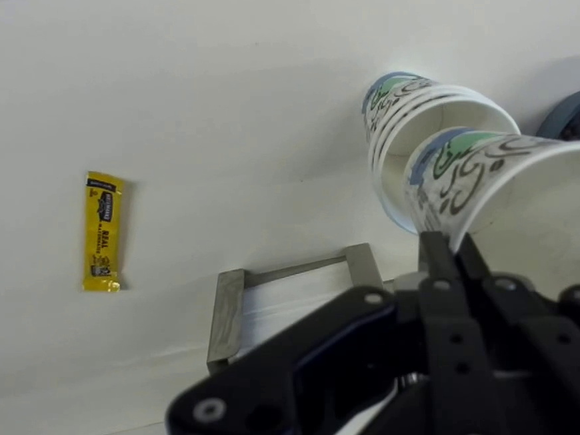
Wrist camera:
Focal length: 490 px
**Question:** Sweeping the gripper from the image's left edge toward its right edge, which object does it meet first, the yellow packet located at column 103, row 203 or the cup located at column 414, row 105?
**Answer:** the yellow packet

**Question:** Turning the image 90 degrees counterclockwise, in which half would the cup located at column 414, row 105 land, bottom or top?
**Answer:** top

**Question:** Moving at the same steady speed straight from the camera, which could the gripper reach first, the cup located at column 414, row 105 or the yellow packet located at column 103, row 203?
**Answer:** the cup

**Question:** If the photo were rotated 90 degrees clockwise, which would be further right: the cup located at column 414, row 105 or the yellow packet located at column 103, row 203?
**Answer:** the cup

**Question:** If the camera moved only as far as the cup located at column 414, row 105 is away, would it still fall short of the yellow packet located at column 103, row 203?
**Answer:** yes

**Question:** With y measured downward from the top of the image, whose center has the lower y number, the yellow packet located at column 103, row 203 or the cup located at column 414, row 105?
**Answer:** the cup

